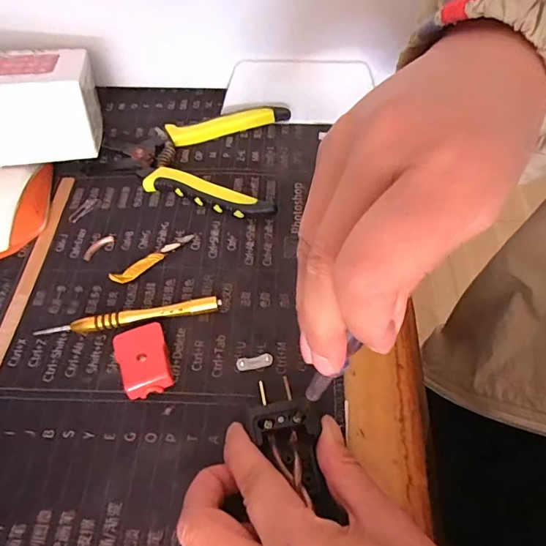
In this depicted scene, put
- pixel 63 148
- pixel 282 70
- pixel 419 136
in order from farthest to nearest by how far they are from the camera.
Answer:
pixel 282 70, pixel 63 148, pixel 419 136

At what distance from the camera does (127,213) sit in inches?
12.95

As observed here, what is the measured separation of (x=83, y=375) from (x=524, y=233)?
11.81 inches

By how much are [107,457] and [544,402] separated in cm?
26.6

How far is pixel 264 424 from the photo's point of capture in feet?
0.74

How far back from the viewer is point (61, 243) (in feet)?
1.05

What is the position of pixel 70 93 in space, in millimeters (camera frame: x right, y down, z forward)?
(-136, -120, 295)

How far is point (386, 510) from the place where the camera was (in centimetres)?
18.8

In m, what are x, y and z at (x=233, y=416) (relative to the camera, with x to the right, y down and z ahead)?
(-0.022, 0.080, 0.246)

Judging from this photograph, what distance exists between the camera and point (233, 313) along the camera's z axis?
28.0 centimetres

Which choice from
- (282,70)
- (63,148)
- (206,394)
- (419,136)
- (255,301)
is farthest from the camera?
(282,70)

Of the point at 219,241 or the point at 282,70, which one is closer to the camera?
the point at 219,241

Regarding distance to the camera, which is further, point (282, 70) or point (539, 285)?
point (282, 70)

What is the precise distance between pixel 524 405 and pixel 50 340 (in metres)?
0.31

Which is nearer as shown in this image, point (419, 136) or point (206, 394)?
point (419, 136)

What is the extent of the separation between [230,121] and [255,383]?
22.1 cm

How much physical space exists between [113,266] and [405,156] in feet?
0.75

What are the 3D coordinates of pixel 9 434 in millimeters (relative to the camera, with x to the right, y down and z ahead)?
(-147, 90, 246)

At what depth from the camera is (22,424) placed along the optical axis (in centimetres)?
24.8

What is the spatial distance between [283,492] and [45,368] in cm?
16.7

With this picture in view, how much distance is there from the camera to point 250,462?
20.3 cm

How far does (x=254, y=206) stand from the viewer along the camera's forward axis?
311 millimetres

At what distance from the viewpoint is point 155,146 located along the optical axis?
35.6cm
